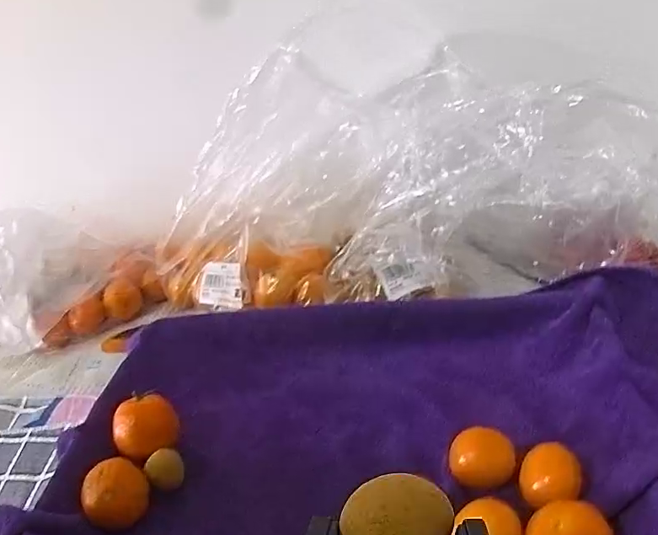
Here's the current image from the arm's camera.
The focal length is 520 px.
### Find the depth of pixel (596,139). Measure in inches. Tell me briefly.
10.9 inches from the camera.

### distance from camera to pixel (186,91), in inches? Tell me briefly.
The camera is 19.1 inches from pixel (186,91).

### Camera-to-pixel (173,297) range, in inches? Tell me briefly.
Pixel (173,297) sits about 18.9 inches away.

### Any idea how far pixel (186,91) is from pixel (173,297), in inches? Tell me briefly.
roughly 8.0 inches

